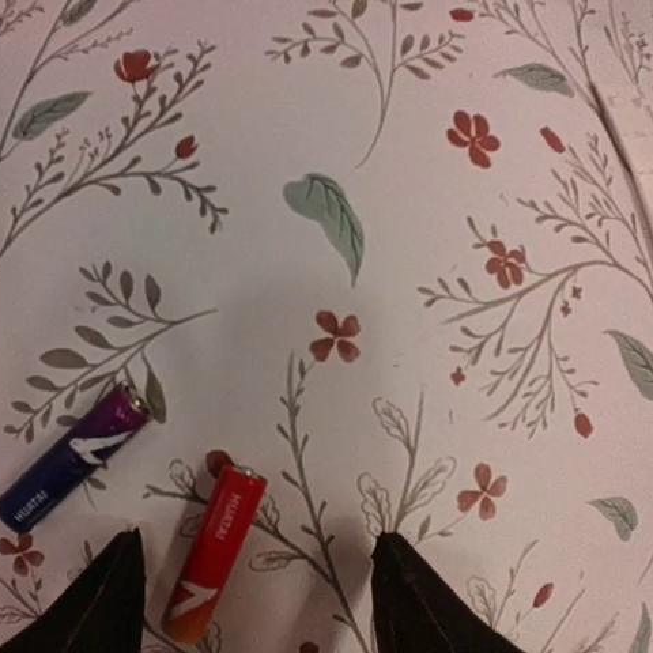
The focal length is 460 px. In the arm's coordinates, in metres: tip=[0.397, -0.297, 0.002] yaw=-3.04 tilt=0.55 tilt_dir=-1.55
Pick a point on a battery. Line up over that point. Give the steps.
Battery: at (240, 489)
Where the gripper would land: (259, 549)
Gap right in the image ≈ -0.004 m
Gap up in the image ≈ 0.017 m
Image right, in the arm's axes = (cos(yaw), sin(yaw)) = (cos(-3.04), sin(-3.04)) = (-0.995, -0.101)
Image up, in the arm's axes = (-sin(yaw), cos(yaw)) = (0.101, -0.995)
Move = gap right × image right + gap up × image up = -0.004 × (-0.995, -0.101) + 0.017 × (0.101, -0.995) = (0.006, -0.017) m
Goal = tip + move = (0.397, -0.297) + (0.006, -0.017) = (0.403, -0.314) m
Distance to move = √(0.006² + (-0.017)²) = 0.018 m
Lined up before moving (within 0.02 m)? 0.018 < 0.02, so yes
